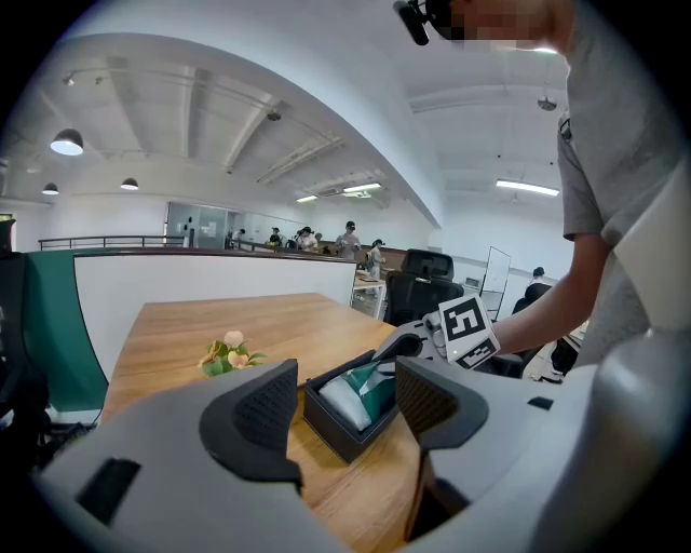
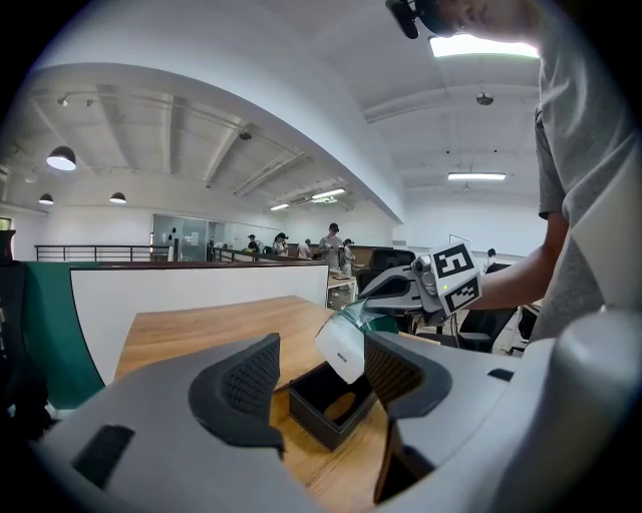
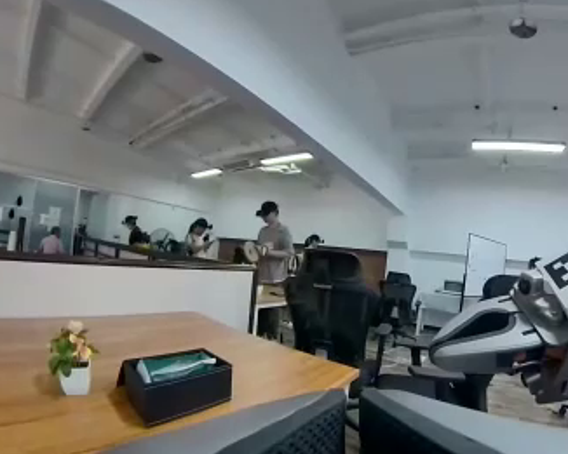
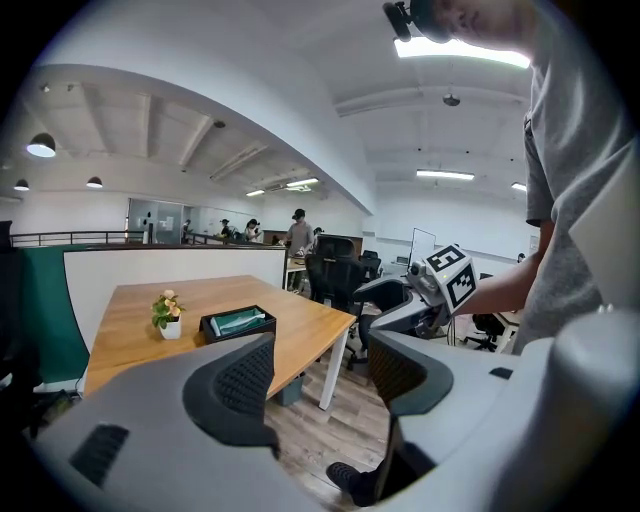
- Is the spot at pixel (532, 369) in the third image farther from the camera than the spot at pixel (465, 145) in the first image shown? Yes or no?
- No
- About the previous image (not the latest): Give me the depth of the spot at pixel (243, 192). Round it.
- About 22 feet
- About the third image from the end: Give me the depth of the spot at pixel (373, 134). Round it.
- About 7 feet
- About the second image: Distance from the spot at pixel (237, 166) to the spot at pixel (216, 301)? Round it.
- About 16 feet
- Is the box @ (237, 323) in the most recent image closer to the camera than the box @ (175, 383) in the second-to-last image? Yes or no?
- Yes
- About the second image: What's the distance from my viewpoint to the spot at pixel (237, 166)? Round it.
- About 13 feet
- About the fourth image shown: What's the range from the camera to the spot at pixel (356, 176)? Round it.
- About 10 feet
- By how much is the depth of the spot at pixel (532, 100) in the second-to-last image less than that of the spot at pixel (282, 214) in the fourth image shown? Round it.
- 12 feet
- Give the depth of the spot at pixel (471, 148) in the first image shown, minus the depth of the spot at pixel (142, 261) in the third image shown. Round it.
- 3 feet
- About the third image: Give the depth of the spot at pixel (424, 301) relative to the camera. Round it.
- About 13 feet
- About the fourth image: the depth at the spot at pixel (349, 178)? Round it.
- About 9 feet
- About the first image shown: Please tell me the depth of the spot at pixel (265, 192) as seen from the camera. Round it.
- About 18 feet
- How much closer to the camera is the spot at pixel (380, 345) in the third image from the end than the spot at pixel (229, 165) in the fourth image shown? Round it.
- 14 feet
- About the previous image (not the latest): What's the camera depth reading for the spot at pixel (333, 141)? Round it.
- About 8 feet
